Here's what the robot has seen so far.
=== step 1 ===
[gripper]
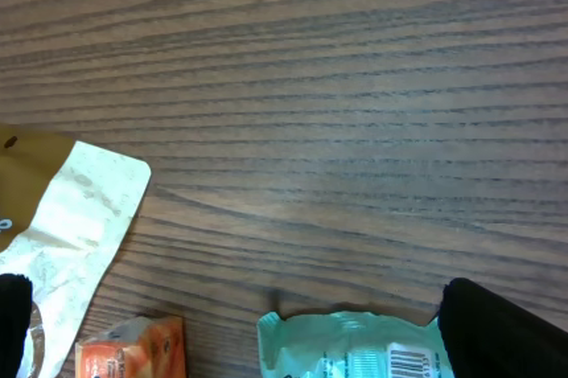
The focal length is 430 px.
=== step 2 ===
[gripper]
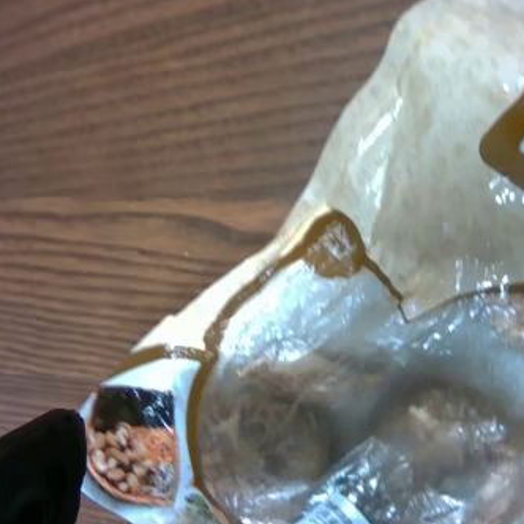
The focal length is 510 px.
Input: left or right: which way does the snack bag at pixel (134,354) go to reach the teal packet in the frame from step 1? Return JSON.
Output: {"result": "right"}
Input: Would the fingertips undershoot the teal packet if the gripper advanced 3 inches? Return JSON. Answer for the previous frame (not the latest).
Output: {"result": false}
